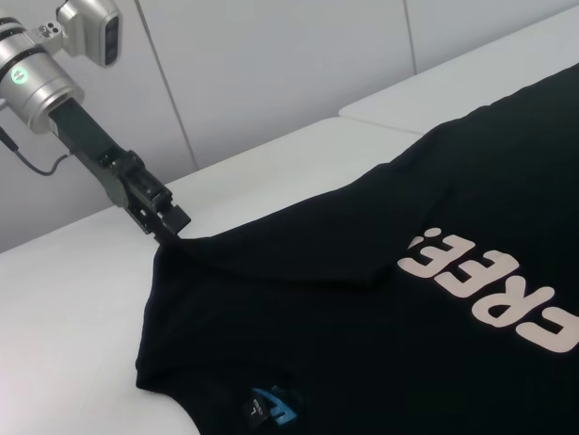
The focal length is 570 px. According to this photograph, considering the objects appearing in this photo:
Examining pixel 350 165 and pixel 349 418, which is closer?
pixel 349 418

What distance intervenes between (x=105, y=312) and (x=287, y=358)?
0.209 metres

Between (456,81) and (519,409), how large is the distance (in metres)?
0.643

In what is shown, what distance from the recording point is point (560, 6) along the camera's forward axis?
1.049 m

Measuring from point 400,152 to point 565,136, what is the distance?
17.1 centimetres

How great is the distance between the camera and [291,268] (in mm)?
483

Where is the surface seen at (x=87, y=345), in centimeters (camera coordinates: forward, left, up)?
(46.9, 16.5, -10.4)

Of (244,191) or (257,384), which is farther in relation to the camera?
(244,191)

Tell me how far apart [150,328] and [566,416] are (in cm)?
30.0

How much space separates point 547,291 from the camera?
14.56 inches

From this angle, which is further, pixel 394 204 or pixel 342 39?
pixel 342 39

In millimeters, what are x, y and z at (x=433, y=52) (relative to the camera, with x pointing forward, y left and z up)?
(969, -243, 279)

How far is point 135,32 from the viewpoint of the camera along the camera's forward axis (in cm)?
76.8

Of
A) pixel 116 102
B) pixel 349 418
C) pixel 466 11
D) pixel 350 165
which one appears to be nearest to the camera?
pixel 349 418

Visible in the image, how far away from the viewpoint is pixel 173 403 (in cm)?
37.6

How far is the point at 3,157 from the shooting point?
0.747m

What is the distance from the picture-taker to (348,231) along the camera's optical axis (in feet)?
1.689

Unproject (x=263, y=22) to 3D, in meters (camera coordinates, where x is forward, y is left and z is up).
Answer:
(0.832, 0.038, 0.283)

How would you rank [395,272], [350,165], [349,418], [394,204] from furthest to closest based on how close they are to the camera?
1. [350,165]
2. [394,204]
3. [395,272]
4. [349,418]

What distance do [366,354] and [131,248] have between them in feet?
1.129

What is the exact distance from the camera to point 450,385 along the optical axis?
32.0cm

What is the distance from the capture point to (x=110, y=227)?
692mm

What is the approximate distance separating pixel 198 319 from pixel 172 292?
5.6cm
